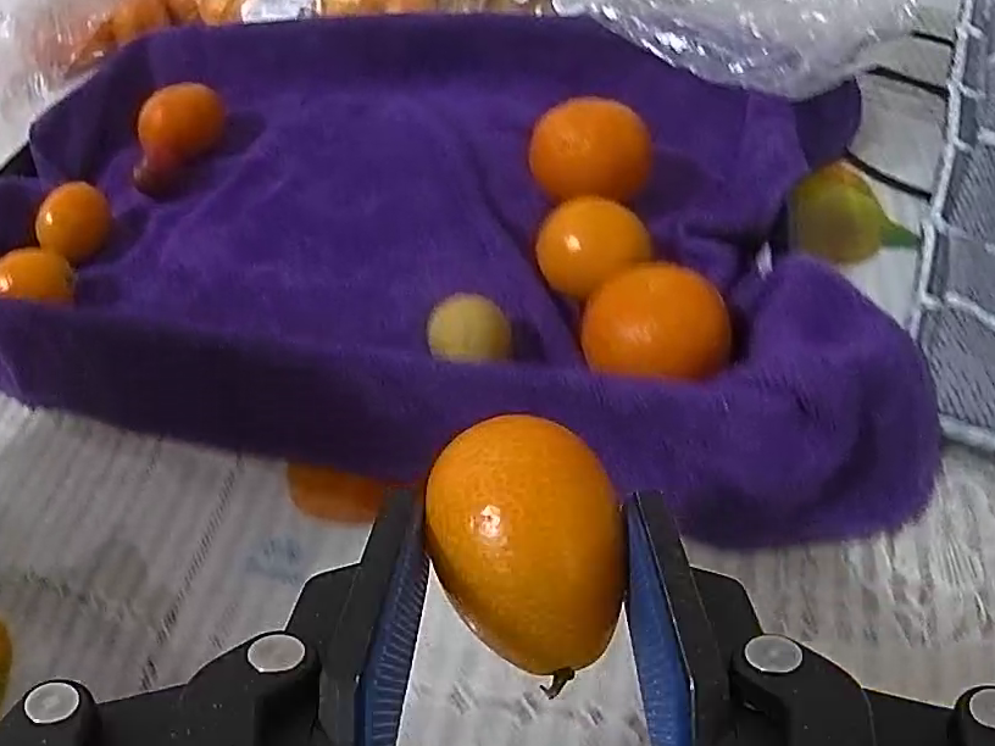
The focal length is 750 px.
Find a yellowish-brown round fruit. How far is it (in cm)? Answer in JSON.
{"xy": [465, 329], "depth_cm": 20.6}
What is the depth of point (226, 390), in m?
0.198
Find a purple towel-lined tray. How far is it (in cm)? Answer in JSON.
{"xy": [255, 307], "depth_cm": 24.7}
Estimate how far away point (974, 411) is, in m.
0.175
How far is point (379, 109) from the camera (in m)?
0.332
